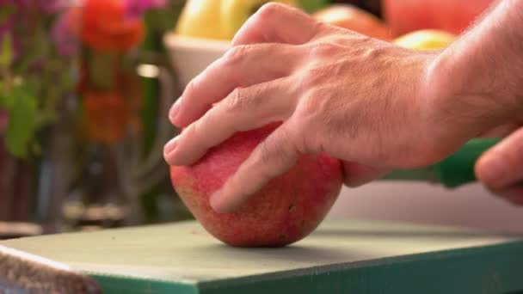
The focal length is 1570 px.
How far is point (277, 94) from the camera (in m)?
0.84
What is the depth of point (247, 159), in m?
0.85
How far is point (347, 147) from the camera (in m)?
0.82
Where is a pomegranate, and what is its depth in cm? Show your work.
Position in the image: (267, 205)
Opposite edges: (175, 189), (334, 199)
Span in the image = √((334 - 175)² + (199 - 189)²) = 159 px
True span ≈ 8.8 cm
Distance from the camera = focal length × true span / span in the image = 1570 × 8.8 / 159 = 86.9 cm
